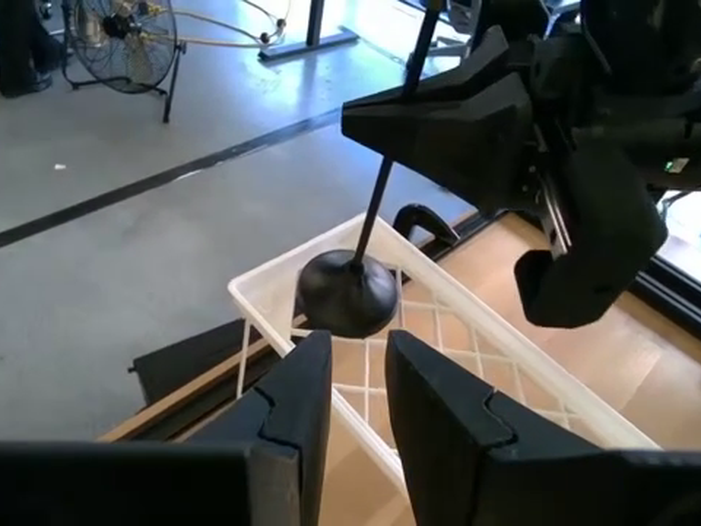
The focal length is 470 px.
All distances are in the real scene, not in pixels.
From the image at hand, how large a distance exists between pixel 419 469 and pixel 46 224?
1.804m

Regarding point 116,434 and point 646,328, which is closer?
point 116,434

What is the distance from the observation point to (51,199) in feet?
5.313

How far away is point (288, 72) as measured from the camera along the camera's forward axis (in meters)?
2.639

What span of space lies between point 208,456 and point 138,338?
1.433m

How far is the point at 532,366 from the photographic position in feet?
1.044

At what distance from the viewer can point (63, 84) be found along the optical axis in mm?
2120

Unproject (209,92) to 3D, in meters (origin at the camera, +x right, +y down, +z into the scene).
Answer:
(-0.711, -0.855, 2.331)

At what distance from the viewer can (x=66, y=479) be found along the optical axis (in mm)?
34

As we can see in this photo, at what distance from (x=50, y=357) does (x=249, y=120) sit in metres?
1.411

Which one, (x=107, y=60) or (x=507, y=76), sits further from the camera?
(x=107, y=60)

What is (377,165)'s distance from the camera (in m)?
2.161

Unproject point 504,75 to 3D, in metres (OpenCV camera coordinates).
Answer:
(0.069, -0.084, 0.219)

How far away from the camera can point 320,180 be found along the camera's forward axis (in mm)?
2012

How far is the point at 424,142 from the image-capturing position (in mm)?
212

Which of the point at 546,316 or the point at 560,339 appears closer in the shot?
the point at 546,316

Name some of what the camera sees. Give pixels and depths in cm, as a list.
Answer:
- black candle holder (351,287): 30.7 cm

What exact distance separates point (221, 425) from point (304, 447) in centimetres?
1.2
